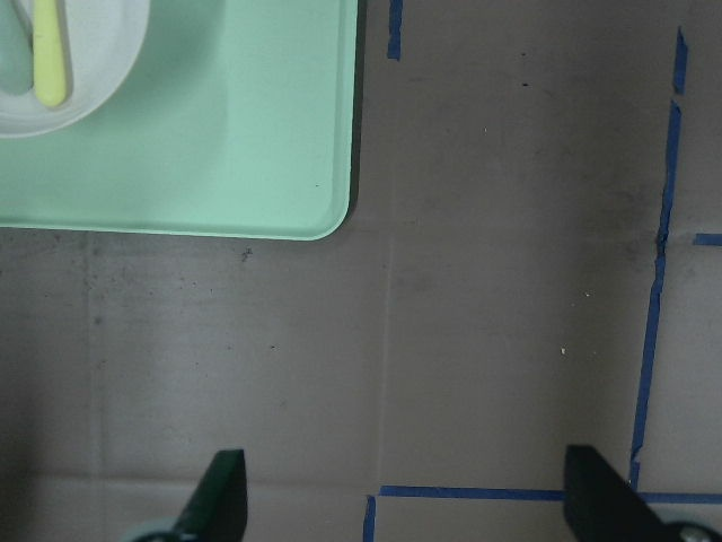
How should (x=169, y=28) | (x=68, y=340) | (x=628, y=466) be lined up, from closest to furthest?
1. (x=169, y=28)
2. (x=68, y=340)
3. (x=628, y=466)

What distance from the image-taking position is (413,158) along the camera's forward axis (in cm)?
43.1

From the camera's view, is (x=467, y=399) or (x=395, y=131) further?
(x=467, y=399)

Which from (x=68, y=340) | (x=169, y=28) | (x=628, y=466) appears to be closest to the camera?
(x=169, y=28)

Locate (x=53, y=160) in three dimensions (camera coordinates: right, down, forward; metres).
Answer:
(-0.249, -0.090, 0.422)

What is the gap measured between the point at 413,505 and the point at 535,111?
358 mm

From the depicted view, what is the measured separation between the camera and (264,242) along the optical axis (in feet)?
1.433

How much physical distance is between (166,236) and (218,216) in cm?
4.7

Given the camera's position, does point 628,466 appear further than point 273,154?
Yes

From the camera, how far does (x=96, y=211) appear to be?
0.429 meters

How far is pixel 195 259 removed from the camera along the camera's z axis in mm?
437

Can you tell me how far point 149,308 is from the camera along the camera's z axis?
0.441 meters

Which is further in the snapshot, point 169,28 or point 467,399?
point 467,399

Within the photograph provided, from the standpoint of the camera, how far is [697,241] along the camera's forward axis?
0.445 m

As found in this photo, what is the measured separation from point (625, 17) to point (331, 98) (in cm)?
24.6

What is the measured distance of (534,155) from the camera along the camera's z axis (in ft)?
1.420

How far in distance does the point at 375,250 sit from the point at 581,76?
219 millimetres

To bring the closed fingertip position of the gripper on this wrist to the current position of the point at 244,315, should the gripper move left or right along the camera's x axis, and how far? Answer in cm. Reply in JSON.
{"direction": "left", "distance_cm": 11.2}

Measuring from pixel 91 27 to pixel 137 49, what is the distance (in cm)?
3.9

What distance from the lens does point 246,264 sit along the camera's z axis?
0.439 m

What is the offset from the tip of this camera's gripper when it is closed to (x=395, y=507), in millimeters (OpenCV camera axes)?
(17, 154, 312)

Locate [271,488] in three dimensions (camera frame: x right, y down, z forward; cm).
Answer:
(-8.1, 19.2, 46.6)

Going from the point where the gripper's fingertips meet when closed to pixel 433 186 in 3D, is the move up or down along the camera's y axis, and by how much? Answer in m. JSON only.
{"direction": "up", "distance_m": 0.129}

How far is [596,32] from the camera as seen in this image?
1.380 feet

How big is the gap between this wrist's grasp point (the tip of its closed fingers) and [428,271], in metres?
0.293

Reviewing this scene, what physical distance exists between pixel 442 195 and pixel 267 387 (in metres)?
0.221

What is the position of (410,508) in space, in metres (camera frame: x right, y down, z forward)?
(0.043, 0.213, 0.473)
